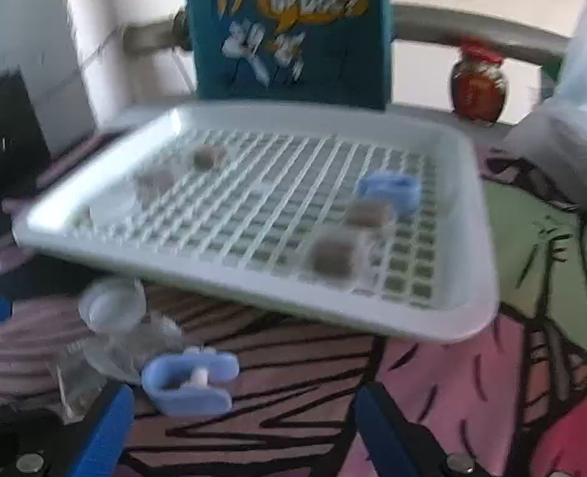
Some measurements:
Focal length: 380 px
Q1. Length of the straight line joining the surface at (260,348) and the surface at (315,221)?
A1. Around 9.9 centimetres

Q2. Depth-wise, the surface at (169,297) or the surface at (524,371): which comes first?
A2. The surface at (524,371)

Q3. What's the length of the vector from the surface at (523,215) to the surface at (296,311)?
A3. Around 22.7 centimetres

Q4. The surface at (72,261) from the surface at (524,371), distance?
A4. Around 29.8 centimetres

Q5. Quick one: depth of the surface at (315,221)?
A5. Around 25.2 centimetres

